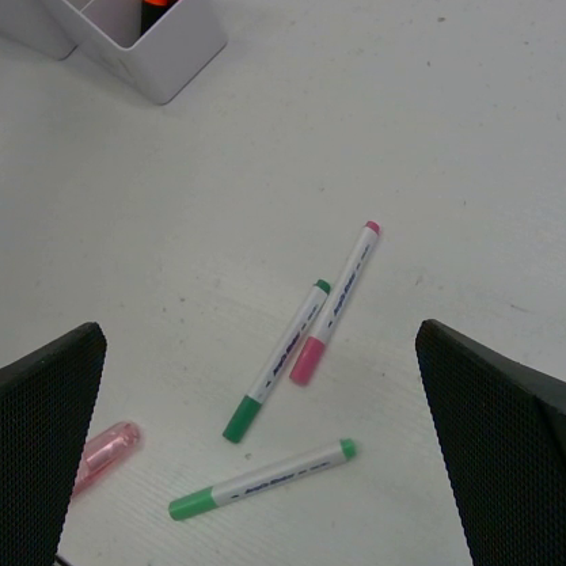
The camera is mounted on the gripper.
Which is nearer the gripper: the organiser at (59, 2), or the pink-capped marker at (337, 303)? pink-capped marker
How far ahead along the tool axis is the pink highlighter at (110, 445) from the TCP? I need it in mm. 51
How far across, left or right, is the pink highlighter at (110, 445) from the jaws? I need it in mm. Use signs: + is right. -102
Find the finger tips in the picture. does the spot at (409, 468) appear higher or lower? lower
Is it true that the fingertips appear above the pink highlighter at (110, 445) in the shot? yes
